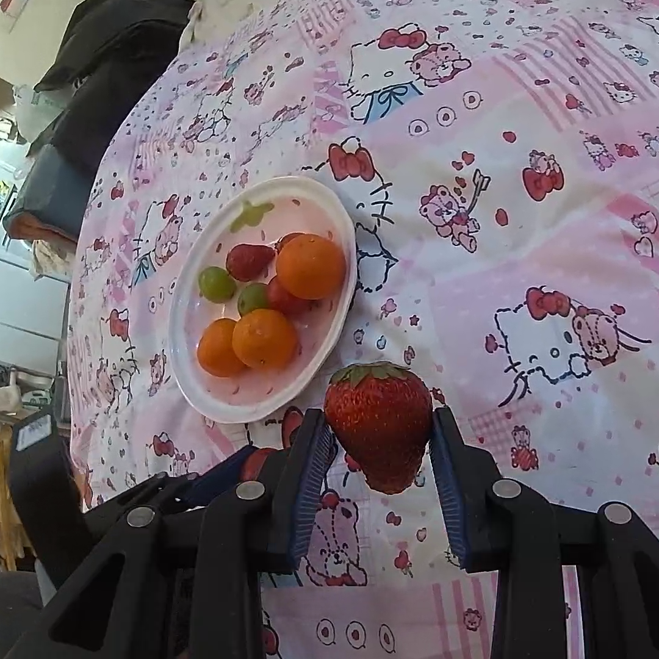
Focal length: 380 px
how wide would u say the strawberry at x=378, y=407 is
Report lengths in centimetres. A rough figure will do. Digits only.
3
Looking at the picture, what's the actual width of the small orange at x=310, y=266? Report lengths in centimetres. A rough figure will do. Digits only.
5
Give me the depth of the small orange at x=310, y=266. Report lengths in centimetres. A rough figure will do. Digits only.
22
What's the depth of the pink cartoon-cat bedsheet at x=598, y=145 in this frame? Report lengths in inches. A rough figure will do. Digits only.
7
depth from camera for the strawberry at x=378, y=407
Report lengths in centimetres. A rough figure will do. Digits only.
11
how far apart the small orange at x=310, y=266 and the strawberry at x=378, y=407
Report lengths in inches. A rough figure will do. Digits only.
5
